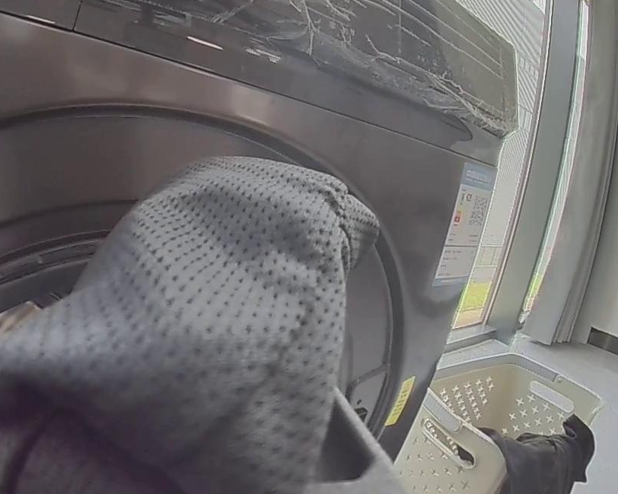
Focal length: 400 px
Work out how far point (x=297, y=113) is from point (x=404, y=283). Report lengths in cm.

About 18.5 centimetres apart.

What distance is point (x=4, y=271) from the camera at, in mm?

It's about 163 millimetres away.

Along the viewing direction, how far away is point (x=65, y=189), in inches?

About 6.6 inches.

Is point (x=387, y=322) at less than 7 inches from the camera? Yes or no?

No

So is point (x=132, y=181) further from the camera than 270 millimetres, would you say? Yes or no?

No

